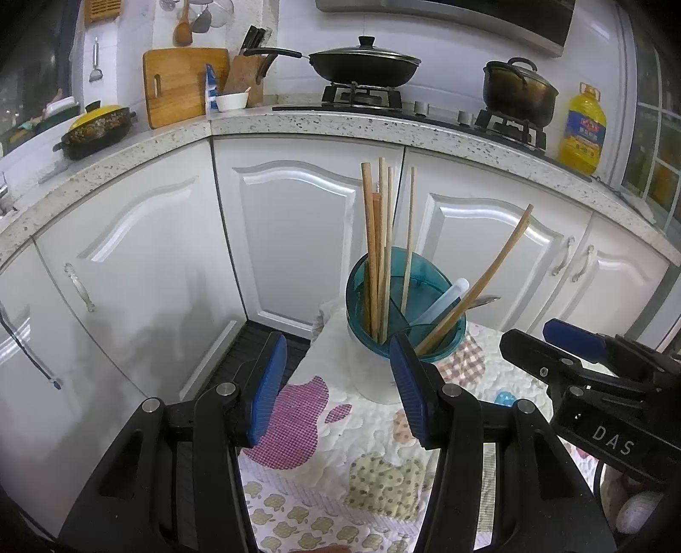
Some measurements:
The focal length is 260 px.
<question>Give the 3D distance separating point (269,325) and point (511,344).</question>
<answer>87.0 cm</answer>
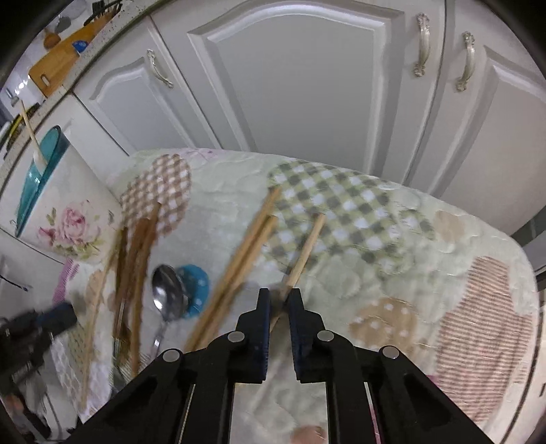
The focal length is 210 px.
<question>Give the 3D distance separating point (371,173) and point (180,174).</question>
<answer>38.8 cm</answer>
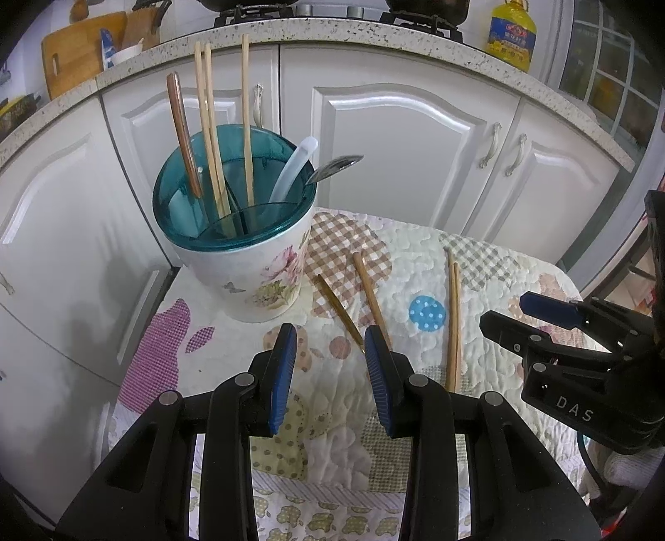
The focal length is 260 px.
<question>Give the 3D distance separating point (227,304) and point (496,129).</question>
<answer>52.6 cm</answer>
